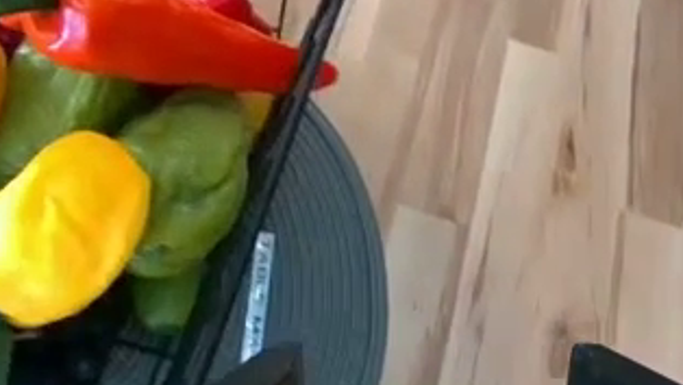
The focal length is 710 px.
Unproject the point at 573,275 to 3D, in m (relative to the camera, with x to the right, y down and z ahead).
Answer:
(0.133, 0.048, 0.395)

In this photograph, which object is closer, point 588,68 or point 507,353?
point 507,353

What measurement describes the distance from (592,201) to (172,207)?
26.2 cm

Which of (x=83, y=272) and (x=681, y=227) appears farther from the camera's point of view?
(x=681, y=227)

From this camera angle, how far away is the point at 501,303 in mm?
381

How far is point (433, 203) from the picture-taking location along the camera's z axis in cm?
40.3

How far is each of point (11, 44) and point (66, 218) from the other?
105 mm

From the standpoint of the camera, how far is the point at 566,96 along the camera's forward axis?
451mm

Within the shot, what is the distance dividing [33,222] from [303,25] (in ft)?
0.861

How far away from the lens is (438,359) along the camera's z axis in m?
0.362

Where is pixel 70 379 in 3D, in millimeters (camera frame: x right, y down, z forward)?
(-119, 83, 310)

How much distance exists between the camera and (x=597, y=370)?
91 mm

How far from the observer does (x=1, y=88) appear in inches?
10.57

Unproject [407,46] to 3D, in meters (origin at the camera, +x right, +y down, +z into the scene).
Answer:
(0.043, -0.091, 0.451)

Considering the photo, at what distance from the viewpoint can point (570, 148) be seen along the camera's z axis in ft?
1.422

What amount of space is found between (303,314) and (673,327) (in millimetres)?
213

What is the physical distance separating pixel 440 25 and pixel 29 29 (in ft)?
0.907

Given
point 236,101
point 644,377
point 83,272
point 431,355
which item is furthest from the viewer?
point 431,355

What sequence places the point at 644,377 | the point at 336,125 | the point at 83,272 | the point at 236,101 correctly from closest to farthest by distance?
the point at 644,377 → the point at 83,272 → the point at 236,101 → the point at 336,125

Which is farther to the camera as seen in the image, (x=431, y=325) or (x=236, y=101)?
(x=431, y=325)

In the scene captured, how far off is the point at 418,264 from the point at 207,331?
16.6 centimetres

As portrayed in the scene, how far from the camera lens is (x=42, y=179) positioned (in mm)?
223

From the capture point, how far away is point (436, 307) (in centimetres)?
37.4
